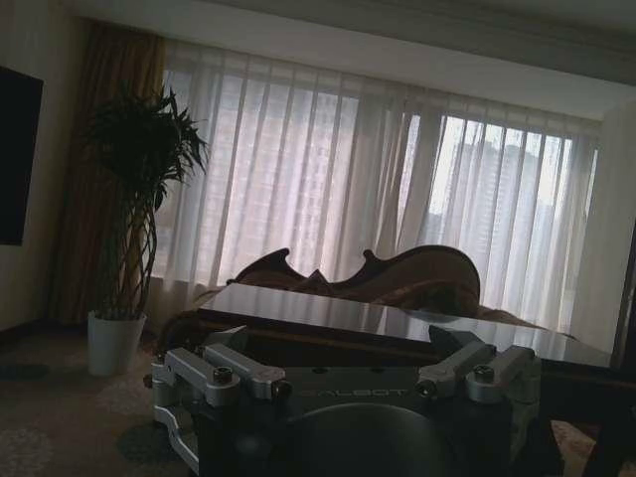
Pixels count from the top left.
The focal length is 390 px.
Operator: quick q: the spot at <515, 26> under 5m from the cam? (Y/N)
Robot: Y.
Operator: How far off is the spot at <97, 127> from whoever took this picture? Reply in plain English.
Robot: About 2.24m from the camera.
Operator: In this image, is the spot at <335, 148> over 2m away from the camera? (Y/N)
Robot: Y.
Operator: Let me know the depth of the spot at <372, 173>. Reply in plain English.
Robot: The camera is 3.18m from the spot at <372, 173>.
